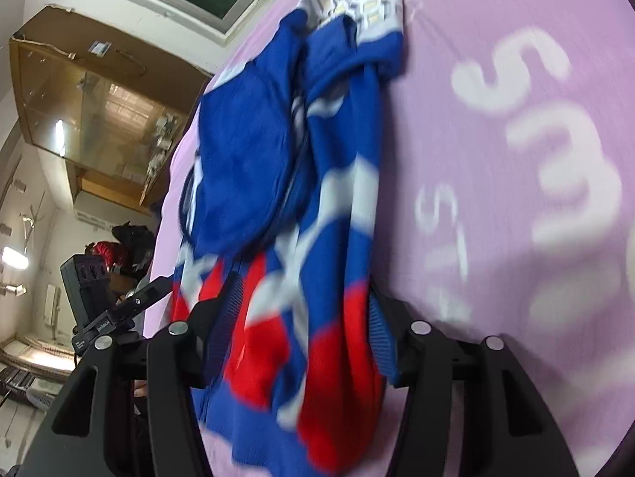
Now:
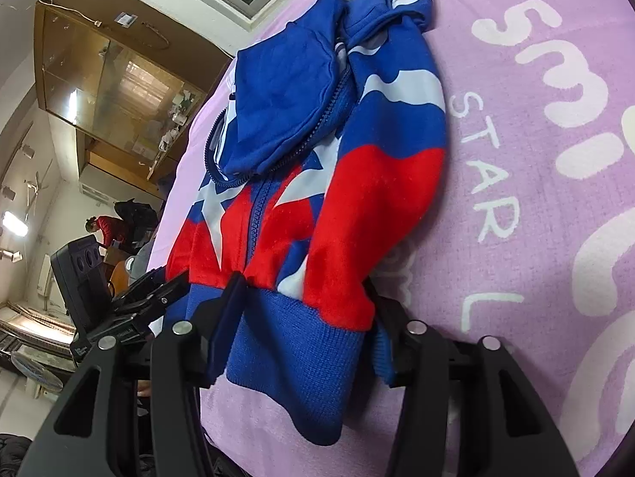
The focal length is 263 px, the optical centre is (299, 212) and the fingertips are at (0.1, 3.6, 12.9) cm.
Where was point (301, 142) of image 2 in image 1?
[260, 237]
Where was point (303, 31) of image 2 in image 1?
[258, 80]
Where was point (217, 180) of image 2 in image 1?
[193, 246]
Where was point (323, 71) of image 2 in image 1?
[278, 144]
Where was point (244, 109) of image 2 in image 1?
[208, 174]
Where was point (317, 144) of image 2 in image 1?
[279, 235]
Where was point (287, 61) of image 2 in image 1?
[246, 116]
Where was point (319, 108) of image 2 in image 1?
[274, 199]
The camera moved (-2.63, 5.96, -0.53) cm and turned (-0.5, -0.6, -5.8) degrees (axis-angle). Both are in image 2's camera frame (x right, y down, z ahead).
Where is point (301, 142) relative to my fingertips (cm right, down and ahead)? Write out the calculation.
In image 1: (260, 237)
Lens distortion: small
With the camera's turn undone = (260, 237) rotated by (0.5, 0.6, 5.8) degrees = (261, 231)
Parallax in y = 231 - 142 = 89 px
Pixels from centre = 231 - 212 = 19 px
Depth = (focal length · move down - pixels from centre · move ahead) / parallax = (263 · 5.96 - 19 · (-0.53)) / 89 = (1567.48 - (-10.07)) / 89 = 1577.55 / 89 = 17.7 cm
Right of the camera = (x - centre x) · depth / focal length = (301 - 299) · 17.7 / 263 = 0.1 cm
Down from the camera = (y - centre y) · depth / focal length = (142 - 212) · 17.7 / 263 = -4.7 cm
From the fingertips = (right, down, depth) - fingertips = (0.1, -4.7, 17.7) - (0.1, 3.6, 12.9) = (0.0, -8.3, 4.8) cm
If I closed now, would that point be between the fingertips? no
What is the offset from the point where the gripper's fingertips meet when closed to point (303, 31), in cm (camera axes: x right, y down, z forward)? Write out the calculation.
In image 1: (258, 80)
Lens distortion: too large to triangulate
Estimated depth ≈ 23.1 cm
Right of the camera ≈ 0.4 cm
Down from the camera ≈ -19.2 cm
From the fingertips = (right, down, depth) - fingertips = (0.4, -19.2, 23.1) - (0.1, 3.6, 12.9) = (0.3, -22.8, 10.2) cm
If I closed now, would that point be between the fingertips? no
